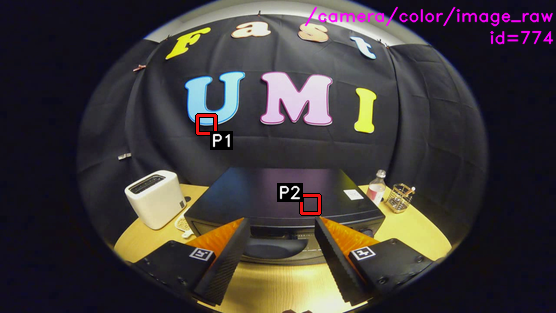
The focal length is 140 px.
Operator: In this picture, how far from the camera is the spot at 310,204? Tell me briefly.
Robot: Roughly 22.1 cm.
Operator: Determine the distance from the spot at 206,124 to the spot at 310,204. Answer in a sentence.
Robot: It comes to 64.6 cm.
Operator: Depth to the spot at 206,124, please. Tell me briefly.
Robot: Roughly 61.2 cm from the viewpoint.
